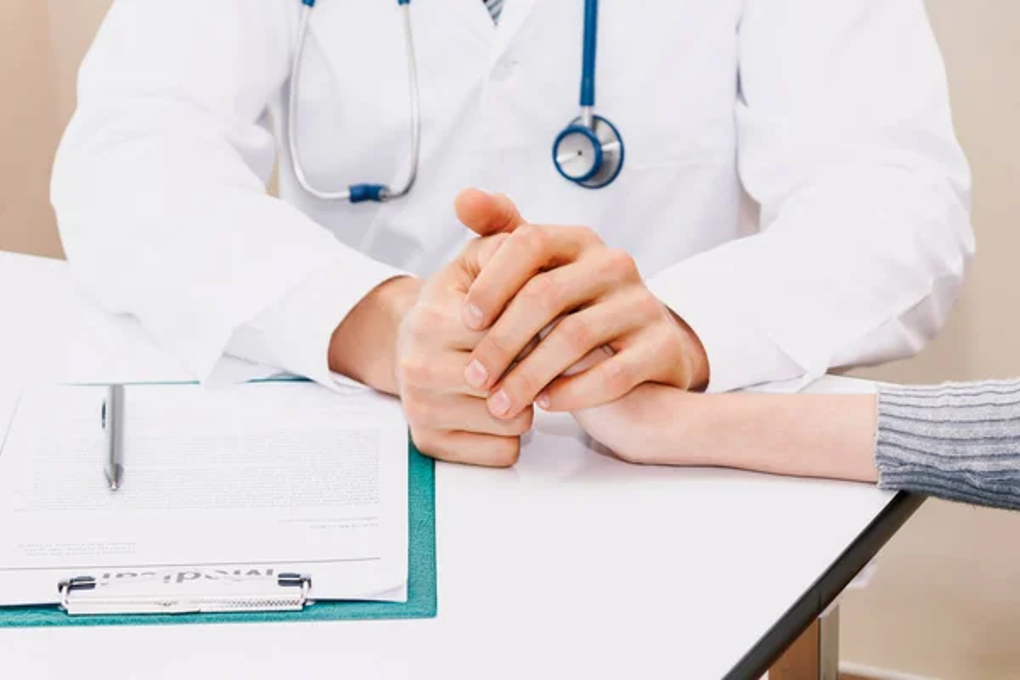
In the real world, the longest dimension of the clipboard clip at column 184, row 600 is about 11 cm.
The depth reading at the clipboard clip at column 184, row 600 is 81 cm.
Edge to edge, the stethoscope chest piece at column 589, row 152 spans 5 cm.
